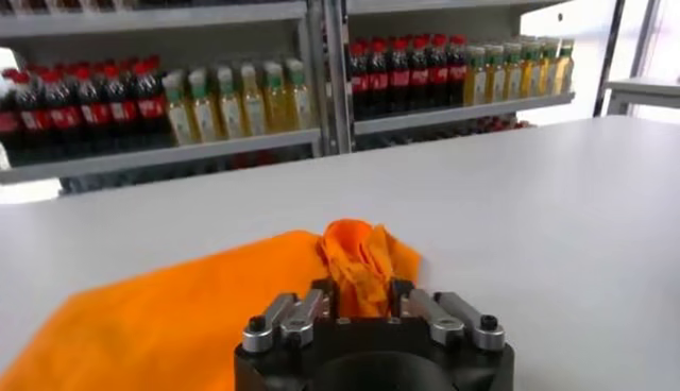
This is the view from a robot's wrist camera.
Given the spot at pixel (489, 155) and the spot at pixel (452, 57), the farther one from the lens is the spot at pixel (452, 57).
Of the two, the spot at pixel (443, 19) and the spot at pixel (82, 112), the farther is the spot at pixel (443, 19).
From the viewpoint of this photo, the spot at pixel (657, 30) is 202.7 cm away.
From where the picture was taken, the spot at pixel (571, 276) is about 28.4 cm away.
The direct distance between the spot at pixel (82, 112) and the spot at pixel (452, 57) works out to 111.7 cm.
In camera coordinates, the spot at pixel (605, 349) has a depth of 22.1 cm.
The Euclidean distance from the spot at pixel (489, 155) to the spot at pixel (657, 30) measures 236.4 cm.
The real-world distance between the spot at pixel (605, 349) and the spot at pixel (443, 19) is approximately 149.8 cm.
